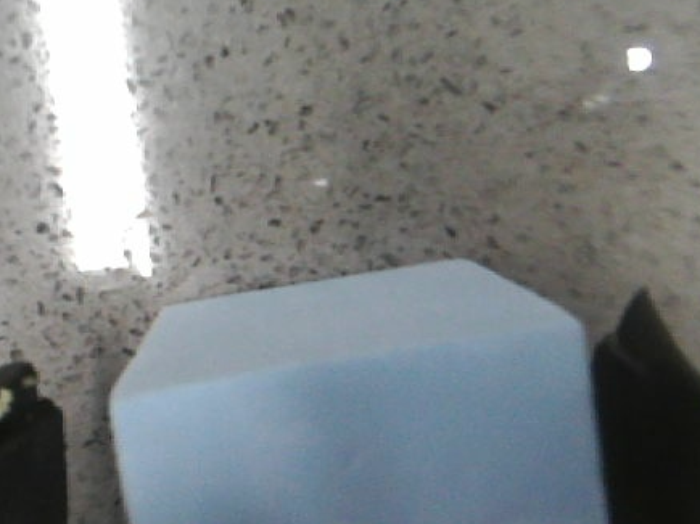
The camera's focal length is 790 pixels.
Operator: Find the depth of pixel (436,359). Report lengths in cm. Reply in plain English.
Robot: Pixel (436,359) appears at a camera distance of 9.8 centimeters.
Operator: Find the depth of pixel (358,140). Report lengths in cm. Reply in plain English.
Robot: Pixel (358,140) appears at a camera distance of 15.2 centimeters.
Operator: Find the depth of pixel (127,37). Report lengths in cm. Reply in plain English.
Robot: Pixel (127,37) appears at a camera distance of 14.3 centimeters.
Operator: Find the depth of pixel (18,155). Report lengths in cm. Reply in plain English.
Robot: Pixel (18,155) appears at a camera distance of 14.4 centimeters.
